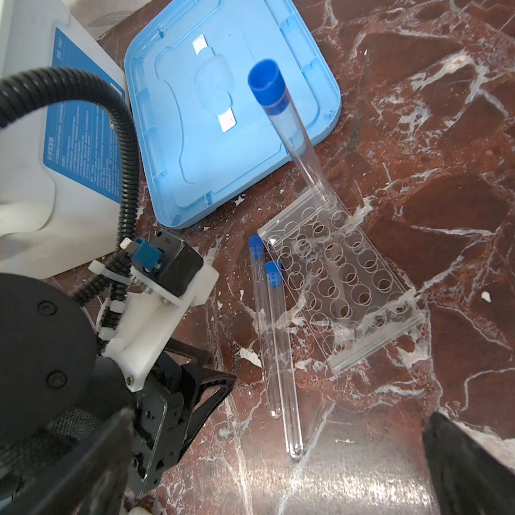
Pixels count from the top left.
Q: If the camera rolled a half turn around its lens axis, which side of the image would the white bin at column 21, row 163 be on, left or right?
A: Right
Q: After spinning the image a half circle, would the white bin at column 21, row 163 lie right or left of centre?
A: Right
